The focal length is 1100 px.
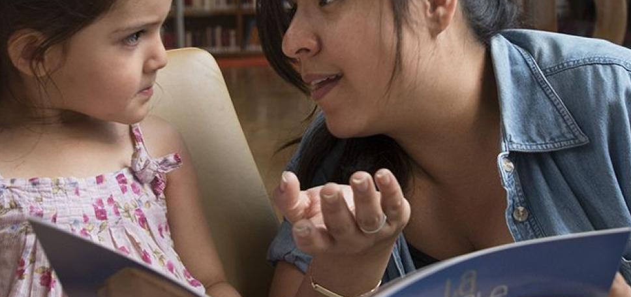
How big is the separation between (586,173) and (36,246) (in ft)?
2.01

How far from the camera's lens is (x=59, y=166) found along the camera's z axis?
1.29 meters

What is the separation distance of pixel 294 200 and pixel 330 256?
6.0 inches

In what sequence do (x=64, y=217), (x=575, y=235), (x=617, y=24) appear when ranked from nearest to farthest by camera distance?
(x=575, y=235), (x=64, y=217), (x=617, y=24)

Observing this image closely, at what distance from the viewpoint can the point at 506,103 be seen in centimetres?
124

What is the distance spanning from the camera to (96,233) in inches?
49.4

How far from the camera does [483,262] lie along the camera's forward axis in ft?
2.43

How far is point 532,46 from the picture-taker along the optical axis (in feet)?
4.29

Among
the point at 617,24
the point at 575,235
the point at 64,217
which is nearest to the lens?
the point at 575,235

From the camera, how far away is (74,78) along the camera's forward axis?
1.26m

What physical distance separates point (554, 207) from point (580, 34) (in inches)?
80.7

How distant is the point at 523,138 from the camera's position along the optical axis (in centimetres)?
123

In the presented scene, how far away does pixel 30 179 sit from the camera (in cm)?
125

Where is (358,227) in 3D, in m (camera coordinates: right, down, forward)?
(0.04, 0.07, 0.94)

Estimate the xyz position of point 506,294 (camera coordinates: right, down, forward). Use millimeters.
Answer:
(136, 104, 778)

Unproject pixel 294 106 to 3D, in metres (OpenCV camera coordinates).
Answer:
(-0.07, -0.13, 3.47)

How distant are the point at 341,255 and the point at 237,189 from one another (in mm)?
485

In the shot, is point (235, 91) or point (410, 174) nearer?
point (410, 174)

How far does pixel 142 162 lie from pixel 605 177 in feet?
1.81

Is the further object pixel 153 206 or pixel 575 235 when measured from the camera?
pixel 153 206

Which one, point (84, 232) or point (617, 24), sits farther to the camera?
point (617, 24)

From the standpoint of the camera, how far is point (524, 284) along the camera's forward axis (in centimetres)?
78

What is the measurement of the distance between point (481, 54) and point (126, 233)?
18.9 inches
